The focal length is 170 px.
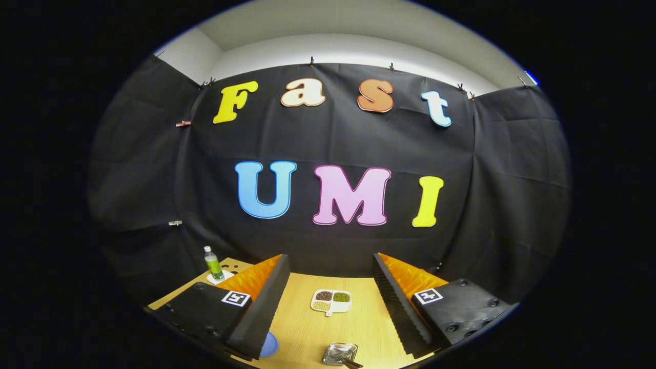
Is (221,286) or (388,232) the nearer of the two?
(221,286)

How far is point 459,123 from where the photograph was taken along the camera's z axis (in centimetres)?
70.7

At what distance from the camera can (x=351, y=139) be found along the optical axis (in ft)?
2.438

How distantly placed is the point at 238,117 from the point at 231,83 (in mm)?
368

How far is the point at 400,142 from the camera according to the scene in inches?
28.98

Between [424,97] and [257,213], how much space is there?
46.20 inches

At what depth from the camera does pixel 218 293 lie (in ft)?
0.208

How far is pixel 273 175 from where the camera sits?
0.769m

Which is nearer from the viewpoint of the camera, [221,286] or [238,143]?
[221,286]

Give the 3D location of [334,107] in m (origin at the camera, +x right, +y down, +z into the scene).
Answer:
(0.016, -0.472, 0.730)

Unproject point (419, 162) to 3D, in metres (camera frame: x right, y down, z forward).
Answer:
(0.434, -0.165, 0.740)

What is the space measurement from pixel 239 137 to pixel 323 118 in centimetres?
46.3

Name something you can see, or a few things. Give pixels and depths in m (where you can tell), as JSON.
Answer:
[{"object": "desk", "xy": [307, 328]}, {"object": "small snack tray", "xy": [330, 301], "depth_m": 0.538}]

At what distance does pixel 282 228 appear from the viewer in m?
0.788

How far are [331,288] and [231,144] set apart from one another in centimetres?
97.6

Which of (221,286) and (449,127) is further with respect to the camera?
(449,127)

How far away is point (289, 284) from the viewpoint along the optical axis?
675mm

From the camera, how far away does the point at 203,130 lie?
76.5 centimetres
